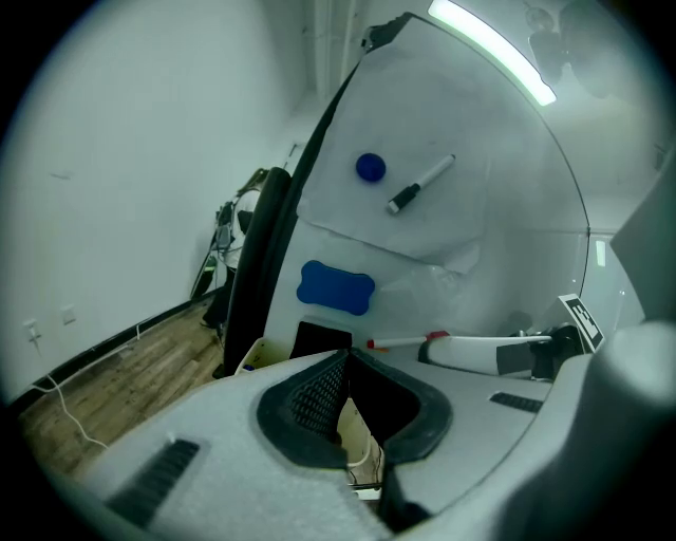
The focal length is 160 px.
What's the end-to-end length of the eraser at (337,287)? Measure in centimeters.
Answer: 6.7 cm.
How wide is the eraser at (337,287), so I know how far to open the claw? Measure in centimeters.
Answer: 3.7 cm.
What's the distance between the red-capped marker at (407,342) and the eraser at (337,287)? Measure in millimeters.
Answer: 108 mm.
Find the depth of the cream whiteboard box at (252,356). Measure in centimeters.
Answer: 14.1 cm.
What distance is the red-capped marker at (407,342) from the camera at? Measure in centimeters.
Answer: 17.0 cm.
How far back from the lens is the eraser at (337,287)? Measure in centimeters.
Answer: 14.6 cm.
